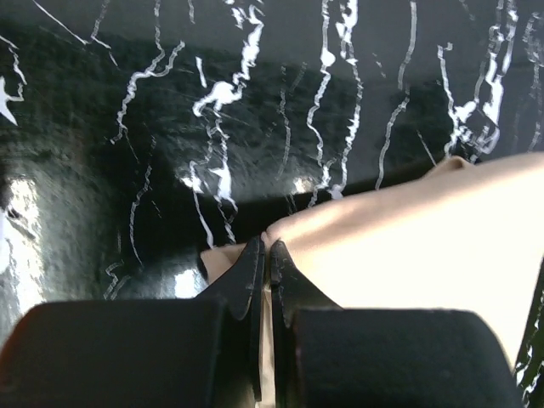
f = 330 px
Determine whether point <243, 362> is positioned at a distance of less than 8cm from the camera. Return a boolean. true
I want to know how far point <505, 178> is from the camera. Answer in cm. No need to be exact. I'd say 21cm.
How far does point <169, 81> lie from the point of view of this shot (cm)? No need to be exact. Roughly 13cm.
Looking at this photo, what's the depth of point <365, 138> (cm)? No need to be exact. About 18cm from the camera.
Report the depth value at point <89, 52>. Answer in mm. Roughly 118mm.
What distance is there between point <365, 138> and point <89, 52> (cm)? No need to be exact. Estimated: 13cm.
